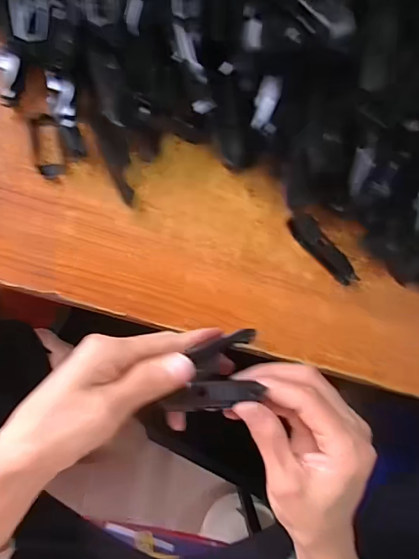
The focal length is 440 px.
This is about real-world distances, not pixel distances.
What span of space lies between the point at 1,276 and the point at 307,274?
23.1 centimetres

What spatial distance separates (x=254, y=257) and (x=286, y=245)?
27 millimetres

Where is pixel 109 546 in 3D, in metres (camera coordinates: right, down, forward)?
(-0.111, 0.289, 0.457)

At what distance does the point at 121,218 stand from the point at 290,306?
0.143m

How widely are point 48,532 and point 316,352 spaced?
0.334 m

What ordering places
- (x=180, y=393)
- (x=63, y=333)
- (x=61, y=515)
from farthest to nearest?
(x=63, y=333)
(x=61, y=515)
(x=180, y=393)

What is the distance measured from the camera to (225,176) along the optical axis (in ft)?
1.142

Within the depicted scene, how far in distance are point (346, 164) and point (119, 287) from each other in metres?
0.181

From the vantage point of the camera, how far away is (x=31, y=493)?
249 mm

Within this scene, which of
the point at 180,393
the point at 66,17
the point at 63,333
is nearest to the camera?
the point at 180,393

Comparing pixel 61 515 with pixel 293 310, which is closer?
pixel 293 310

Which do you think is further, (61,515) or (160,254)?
(61,515)

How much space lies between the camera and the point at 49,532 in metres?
0.431

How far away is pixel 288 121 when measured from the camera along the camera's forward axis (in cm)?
31.4

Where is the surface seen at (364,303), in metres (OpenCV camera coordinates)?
(0.114, 0.020, 0.345)

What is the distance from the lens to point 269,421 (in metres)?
0.259

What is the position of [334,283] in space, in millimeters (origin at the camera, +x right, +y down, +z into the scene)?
(91, 4, 345)

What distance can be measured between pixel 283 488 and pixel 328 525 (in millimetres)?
36

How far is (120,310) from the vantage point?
1.060 feet

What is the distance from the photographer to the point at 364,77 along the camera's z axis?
281 mm

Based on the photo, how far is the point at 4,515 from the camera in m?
0.240

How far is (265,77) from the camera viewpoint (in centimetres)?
30.3
